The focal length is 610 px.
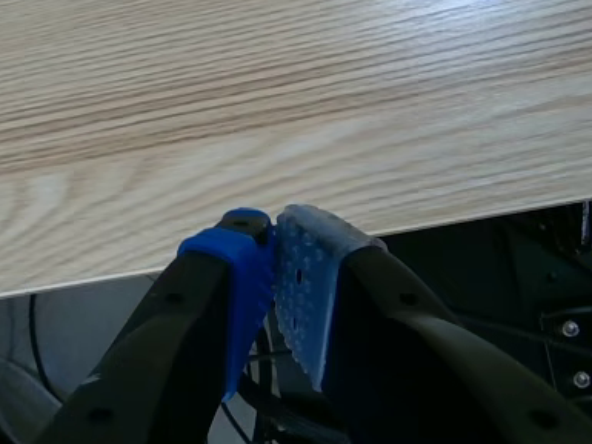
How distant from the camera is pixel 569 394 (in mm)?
380

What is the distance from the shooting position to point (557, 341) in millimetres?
379

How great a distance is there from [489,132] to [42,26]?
5.40 inches

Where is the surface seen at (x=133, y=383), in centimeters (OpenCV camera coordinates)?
(-2.0, 1.9, 7.1)

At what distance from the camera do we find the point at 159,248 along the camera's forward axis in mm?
173

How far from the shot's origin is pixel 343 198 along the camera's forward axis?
17.4cm

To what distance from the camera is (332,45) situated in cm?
17.7

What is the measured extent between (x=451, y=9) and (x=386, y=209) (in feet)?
0.200

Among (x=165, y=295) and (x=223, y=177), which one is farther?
(x=223, y=177)

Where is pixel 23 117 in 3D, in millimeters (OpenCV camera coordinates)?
(-83, -32, 176)

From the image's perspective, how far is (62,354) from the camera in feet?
2.822

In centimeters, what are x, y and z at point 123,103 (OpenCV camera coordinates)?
(-5.2, -3.6, 17.6)

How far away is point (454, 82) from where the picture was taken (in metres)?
0.176

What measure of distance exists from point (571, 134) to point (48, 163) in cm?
15.0

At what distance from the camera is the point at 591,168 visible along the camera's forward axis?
0.570 feet

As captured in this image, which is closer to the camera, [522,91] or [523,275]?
[522,91]

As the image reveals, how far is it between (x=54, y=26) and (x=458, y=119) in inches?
4.89

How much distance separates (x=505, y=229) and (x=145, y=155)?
0.280m

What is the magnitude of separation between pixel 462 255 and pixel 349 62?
0.811 feet

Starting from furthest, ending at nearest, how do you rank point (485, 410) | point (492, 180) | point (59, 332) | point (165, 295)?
point (59, 332) > point (492, 180) > point (165, 295) > point (485, 410)

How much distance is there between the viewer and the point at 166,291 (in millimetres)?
93

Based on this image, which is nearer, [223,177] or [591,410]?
[223,177]

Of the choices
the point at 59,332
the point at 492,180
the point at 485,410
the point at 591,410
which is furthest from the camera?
the point at 59,332
